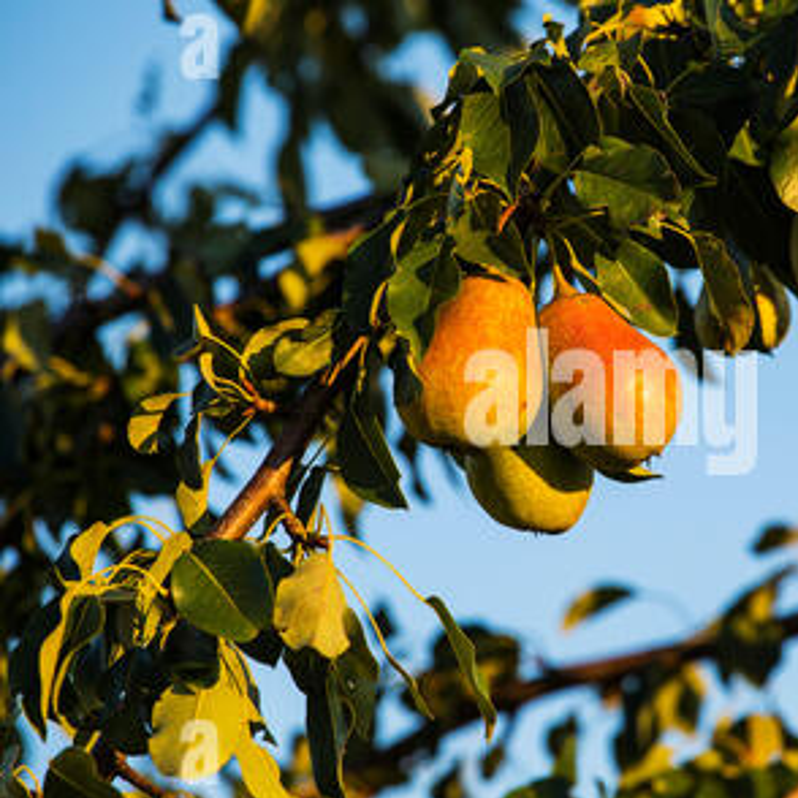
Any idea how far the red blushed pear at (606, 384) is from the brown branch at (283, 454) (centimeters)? 15.6
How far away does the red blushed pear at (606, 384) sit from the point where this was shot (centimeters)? 102.7
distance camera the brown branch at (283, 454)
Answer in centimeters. 106.7
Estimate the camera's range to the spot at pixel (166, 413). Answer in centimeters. 110.9
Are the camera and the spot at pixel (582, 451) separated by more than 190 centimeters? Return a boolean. False
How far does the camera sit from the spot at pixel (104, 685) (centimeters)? 104.3
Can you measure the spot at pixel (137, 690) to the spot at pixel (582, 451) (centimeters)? 22.3
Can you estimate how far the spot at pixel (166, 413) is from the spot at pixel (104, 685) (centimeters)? 13.9
